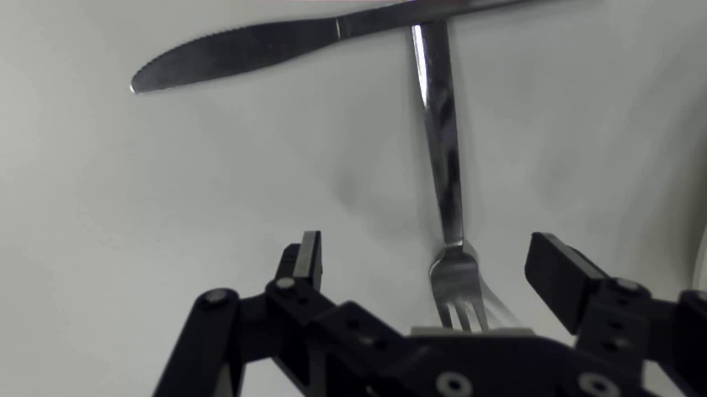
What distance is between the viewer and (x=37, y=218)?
0.579ft

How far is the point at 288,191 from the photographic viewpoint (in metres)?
0.176

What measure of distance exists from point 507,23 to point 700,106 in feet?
0.326

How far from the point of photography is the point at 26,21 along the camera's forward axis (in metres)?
0.153

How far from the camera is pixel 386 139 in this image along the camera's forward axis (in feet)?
0.558

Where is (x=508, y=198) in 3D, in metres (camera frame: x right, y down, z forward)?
(0.077, 0.000, 0.181)

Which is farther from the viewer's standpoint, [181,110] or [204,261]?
[204,261]

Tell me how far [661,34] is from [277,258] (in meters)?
0.198

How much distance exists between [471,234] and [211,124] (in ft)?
0.434

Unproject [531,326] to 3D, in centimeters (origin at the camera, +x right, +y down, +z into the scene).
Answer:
(9.9, 6.9, 20.3)

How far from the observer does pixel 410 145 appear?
17.1 centimetres

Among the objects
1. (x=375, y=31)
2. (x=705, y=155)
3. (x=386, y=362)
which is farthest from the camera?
(x=705, y=155)

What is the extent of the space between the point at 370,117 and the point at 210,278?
0.363 ft

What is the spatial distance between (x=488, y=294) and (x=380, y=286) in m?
0.057

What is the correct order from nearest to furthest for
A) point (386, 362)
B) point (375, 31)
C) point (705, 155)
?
point (386, 362) → point (375, 31) → point (705, 155)

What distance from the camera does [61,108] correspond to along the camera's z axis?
6.42 inches

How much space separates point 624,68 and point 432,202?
0.331 ft

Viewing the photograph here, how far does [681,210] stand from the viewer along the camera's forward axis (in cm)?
18.7

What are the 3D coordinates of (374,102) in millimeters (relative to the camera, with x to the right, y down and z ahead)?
(12, -42, 165)

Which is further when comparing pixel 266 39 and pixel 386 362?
pixel 266 39

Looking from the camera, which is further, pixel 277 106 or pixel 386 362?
pixel 277 106

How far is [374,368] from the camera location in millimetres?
75

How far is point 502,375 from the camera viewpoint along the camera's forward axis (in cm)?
7.6
